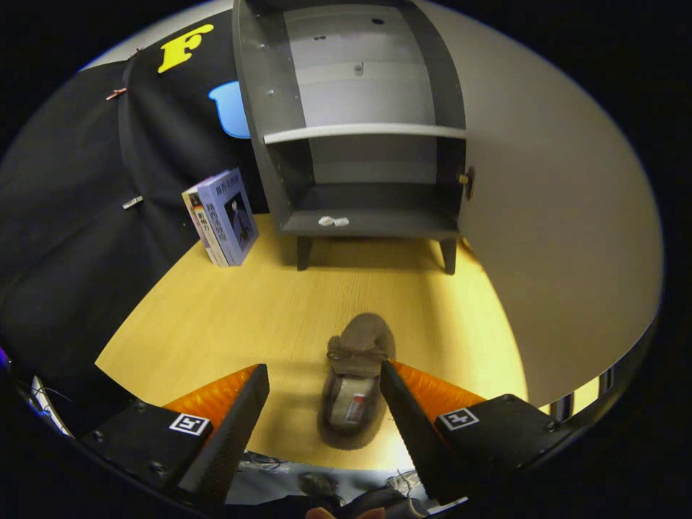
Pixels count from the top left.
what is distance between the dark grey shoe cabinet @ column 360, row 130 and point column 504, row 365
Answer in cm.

48.7

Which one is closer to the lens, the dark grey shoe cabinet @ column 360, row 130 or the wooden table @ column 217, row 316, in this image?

dark grey shoe cabinet

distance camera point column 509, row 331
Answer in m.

0.340

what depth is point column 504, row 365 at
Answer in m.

0.287

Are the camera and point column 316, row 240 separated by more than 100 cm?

No

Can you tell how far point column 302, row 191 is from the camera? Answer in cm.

56.5

